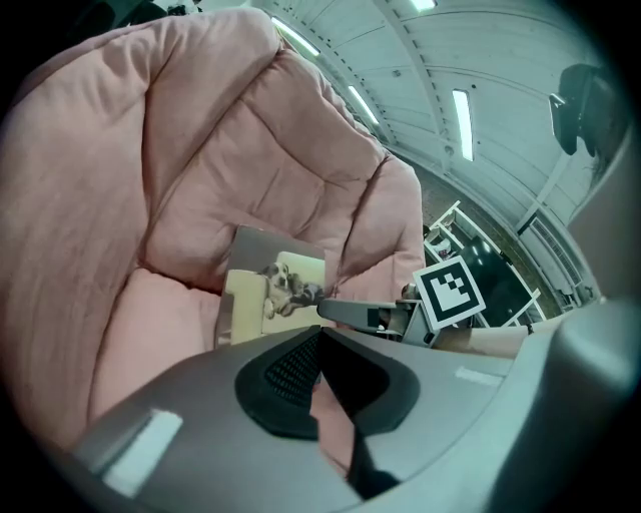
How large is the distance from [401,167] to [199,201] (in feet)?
1.64

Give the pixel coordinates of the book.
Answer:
(275, 286)

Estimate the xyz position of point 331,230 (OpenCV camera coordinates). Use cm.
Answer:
(2.4, -5.5, 33.0)

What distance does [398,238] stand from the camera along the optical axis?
1.096 ft

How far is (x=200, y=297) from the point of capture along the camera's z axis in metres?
0.18

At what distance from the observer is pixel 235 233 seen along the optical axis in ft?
0.71

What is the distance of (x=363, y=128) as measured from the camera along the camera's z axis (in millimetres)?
294

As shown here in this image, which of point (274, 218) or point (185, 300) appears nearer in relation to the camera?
point (185, 300)

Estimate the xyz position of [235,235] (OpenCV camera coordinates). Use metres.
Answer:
(-0.127, -0.030, 0.210)

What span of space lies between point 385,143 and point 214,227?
221.97 inches

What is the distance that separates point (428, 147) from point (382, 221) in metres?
4.37

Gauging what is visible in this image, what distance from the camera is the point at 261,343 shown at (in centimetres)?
8.0

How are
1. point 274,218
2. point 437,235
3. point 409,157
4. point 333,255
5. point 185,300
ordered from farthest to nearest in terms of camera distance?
1. point 409,157
2. point 437,235
3. point 333,255
4. point 274,218
5. point 185,300

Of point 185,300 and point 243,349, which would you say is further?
point 185,300

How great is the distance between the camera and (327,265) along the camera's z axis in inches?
12.81

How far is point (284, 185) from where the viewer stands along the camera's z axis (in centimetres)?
26.3

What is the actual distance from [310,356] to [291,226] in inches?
9.54

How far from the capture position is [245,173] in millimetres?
210
